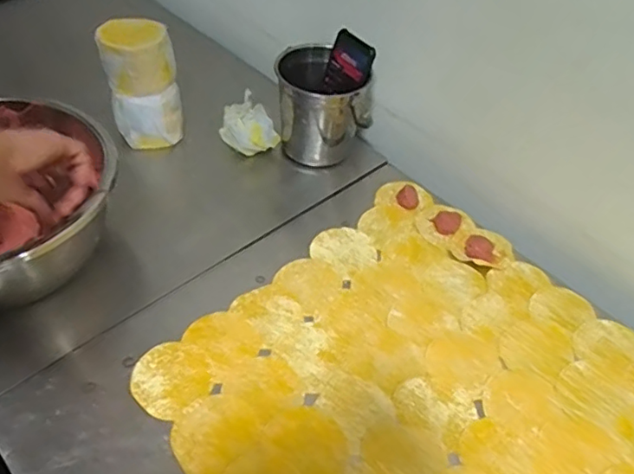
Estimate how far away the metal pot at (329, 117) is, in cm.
85.0
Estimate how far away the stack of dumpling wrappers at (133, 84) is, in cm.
85.1
